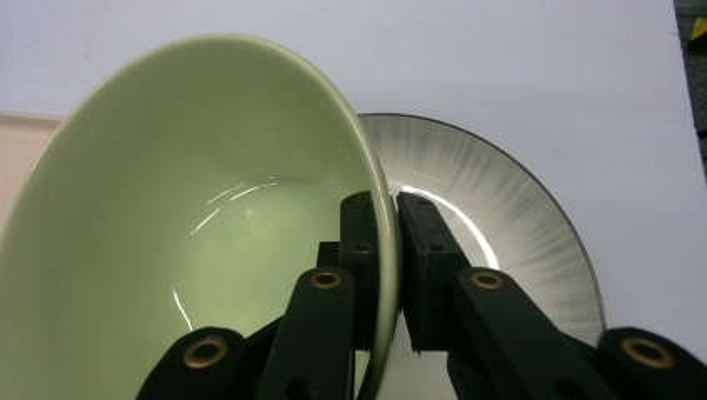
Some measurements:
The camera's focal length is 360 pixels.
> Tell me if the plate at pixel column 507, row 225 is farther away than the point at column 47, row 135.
No.
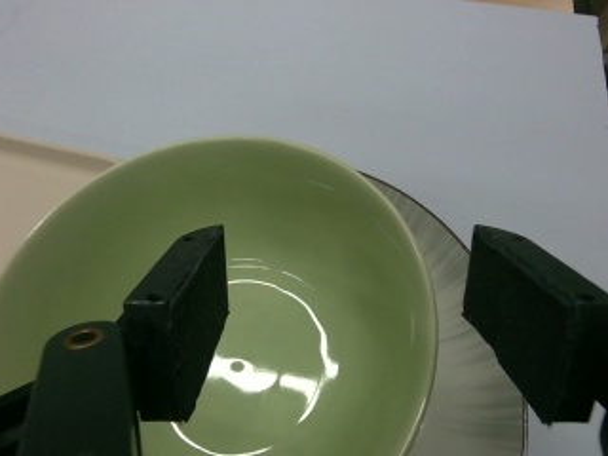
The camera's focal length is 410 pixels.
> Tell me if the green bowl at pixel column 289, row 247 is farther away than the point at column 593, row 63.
No.
